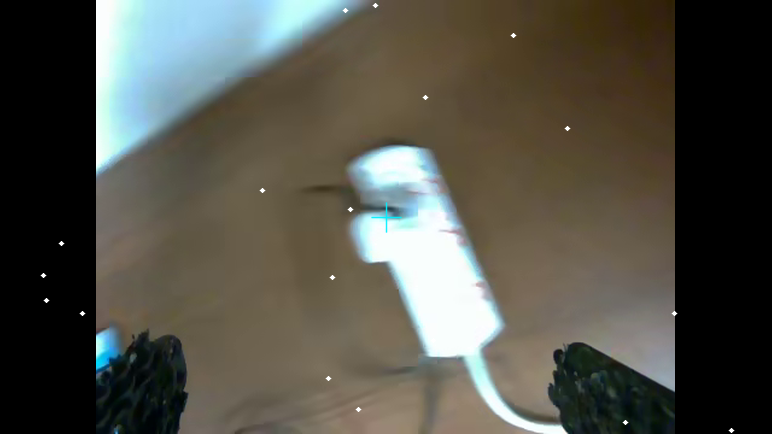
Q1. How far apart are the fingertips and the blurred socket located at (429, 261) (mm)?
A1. 284 mm.

